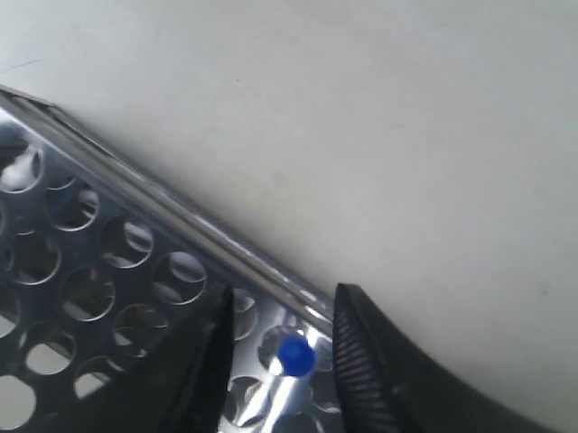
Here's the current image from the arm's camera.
- What's the distance to pixel [142, 116] from the camera position? Use a full sentence.
- Measured from the camera, pixel [142, 116] is 26.1 cm away.
- what's the real distance pixel [115, 80] to pixel [257, 135]
Use a full sentence.
- The straight-line distance between pixel [115, 80] and pixel [257, 135] is 8.8 cm.
- What's the 3D distance pixel [142, 116] to pixel [359, 273]? Use a full sentence.
- The estimated distance from pixel [359, 273] to pixel [142, 116] is 16.0 cm.
- how far away is pixel [442, 59] from the camera in this shot
Use a full sentence.
- In camera coordinates, pixel [442, 59] has a depth of 26.9 cm.
- Camera-to-pixel [115, 80] range? Use a full sentence.
- The picture puts pixel [115, 80] at a depth of 25.9 cm.
- Can you tell how far pixel [275, 33] is from the camera? Use a full sentence.
- As far as I can tell, pixel [275, 33] is 26.3 cm from the camera.
- So how far away from us is pixel [573, 303] in this picture? Use a full sentence.
- The distance between the lens and pixel [573, 303] is 27.8 cm.
- Guess how far pixel [359, 273] is from the lens. Use a full sentence.
- The z-distance from the camera to pixel [359, 273] is 27.2 cm.
